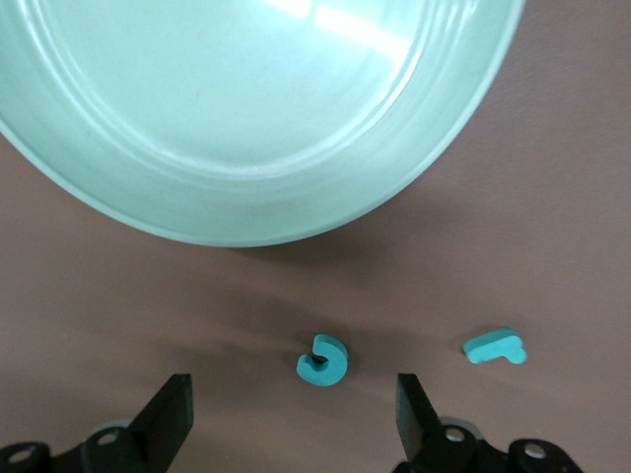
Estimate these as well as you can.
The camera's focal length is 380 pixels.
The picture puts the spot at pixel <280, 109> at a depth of 0.152 m.
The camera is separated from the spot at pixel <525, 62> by 0.147 m.
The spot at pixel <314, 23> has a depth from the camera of 0.142 m.
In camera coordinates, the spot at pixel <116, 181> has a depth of 0.149 m.
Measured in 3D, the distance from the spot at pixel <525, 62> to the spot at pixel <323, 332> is 0.144 m.
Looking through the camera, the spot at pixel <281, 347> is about 0.190 m away.
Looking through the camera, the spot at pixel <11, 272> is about 0.184 m away.
